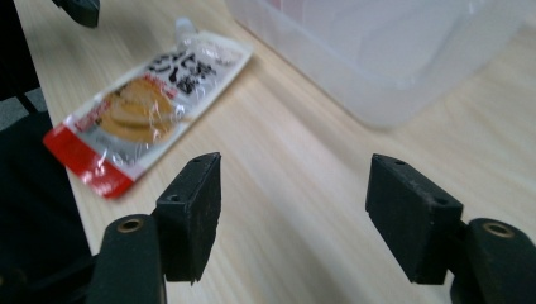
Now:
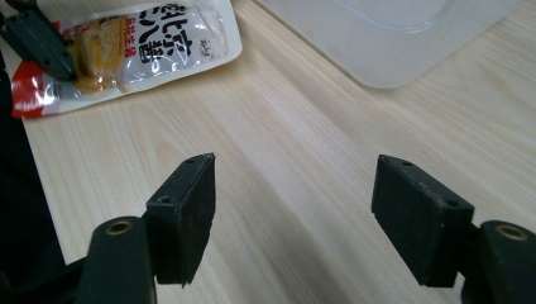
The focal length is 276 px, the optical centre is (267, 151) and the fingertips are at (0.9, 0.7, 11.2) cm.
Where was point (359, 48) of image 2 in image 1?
[358, 94]
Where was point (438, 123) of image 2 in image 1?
[430, 158]
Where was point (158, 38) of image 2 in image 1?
[185, 73]
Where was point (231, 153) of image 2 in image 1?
[244, 181]
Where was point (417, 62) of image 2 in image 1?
[409, 106]
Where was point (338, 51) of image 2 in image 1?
[340, 93]
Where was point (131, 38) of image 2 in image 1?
[162, 84]
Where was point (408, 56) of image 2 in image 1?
[400, 102]
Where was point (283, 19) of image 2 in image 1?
[291, 62]
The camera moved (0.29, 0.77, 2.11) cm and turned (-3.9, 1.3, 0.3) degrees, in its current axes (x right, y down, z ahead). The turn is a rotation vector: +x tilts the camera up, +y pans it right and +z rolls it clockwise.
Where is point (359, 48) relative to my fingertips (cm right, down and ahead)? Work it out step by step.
Match in image 1: (358, 94)
Lens distortion: small
Corrected for the turn = (358, 94) rotated by (3.9, -1.3, -0.3) degrees = (352, 74)
Shift in y = 74 − 48 = 26 px
Pixels from centre = 74 − 151 = -77 px
Depth = (focal length × move down − pixels from centre × move ahead) / shift = (276 × 0.77 − (-77) × 2.11) / 26 = (212.52 − (-162.47)) / 26 = 374.99 / 26 = 14.4 cm
Right of the camera = (x − centre x) × depth / focal length = (359 − 267) × 14.4 / 276 = 4.8 cm
Down from the camera = (y − centre y) × depth / focal length = (48 − 151) × 14.4 / 276 = -5.4 cm
Offset = (right, down, depth) − fingertips = (4.8, -5.4, 14.4) − (0.9, 0.7, 11.2) = (3.9, -6.1, 3.2) cm
Between the fingers? no
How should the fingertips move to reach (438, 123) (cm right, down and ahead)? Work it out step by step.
Match in image 1: (430, 158)
Lens distortion: small
Corrected for the turn = (430, 158) rotated by (3.9, -1.3, -0.3) degrees = (422, 138)
Shift in x = 422 − 438 = -16 px
Pixels from centre = 422 − 267 = 155 px
Depth = (focal length × move right − pixels from centre × move ahead) / shift = (276 × 0.29 − 155 × 2.11) / (-16) = (80.04 − 327.05) / (-16) = -247.01 / (-16) = 15.4 cm
Right of the camera = (x − centre x) × depth / focal length = (438 − 267) × 15.4 / 276 = 9.5 cm
Down from the camera = (y − centre y) × depth / focal length = (123 − 151) × 15.4 / 276 = -1.6 cm
Offset = (right, down, depth) − fingertips = (9.5, -1.6, 15.4) − (0.9, 0.7, 11.2) = (8.6, -2.3, 4.2) cm
Between the fingers? no
